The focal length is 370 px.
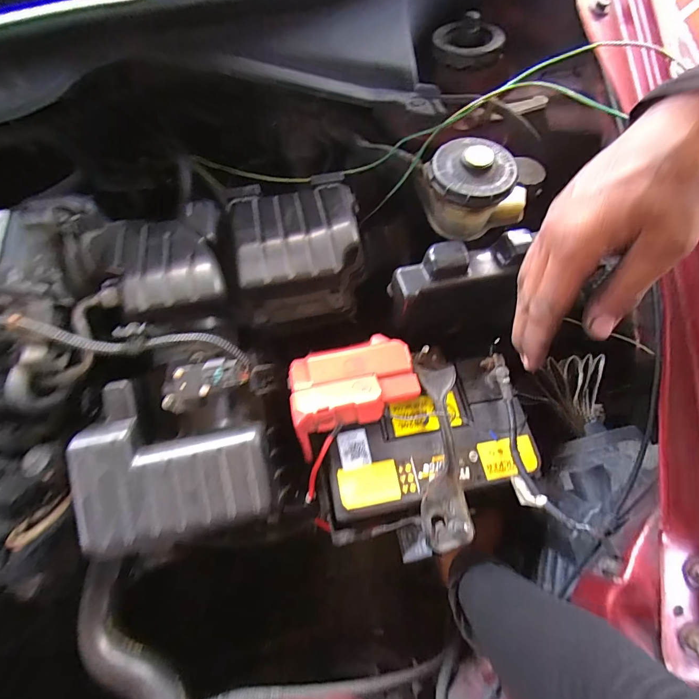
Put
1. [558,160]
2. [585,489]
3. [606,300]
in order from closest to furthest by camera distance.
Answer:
[606,300]
[585,489]
[558,160]

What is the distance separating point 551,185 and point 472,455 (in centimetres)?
31.9

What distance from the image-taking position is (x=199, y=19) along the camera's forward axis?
0.32 metres

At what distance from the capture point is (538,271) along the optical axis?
246 millimetres

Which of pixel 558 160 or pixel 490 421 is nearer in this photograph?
pixel 490 421

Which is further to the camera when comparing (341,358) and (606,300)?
(341,358)

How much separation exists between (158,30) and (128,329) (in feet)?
0.89

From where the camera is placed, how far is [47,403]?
312 millimetres

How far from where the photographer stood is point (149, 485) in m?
0.30

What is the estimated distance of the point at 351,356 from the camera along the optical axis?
344 mm

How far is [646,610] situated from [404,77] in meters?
0.50

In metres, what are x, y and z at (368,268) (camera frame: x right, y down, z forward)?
(0.022, -0.093, 0.433)

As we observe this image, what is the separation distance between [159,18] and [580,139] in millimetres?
427

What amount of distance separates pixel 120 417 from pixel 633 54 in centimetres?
50.3

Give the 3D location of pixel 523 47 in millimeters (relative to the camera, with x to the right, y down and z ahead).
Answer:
(221, -384, 474)

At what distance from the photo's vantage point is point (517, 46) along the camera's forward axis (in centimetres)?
47.2

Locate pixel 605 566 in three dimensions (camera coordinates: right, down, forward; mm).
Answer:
(184, 156, 269)

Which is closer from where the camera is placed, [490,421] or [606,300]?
[606,300]

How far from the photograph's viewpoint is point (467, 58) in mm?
392

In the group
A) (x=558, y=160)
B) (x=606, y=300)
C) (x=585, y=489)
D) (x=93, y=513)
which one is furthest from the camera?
(x=558, y=160)

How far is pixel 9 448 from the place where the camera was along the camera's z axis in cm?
36.2

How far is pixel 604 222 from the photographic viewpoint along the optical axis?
0.679ft

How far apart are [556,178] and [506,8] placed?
21.3 centimetres
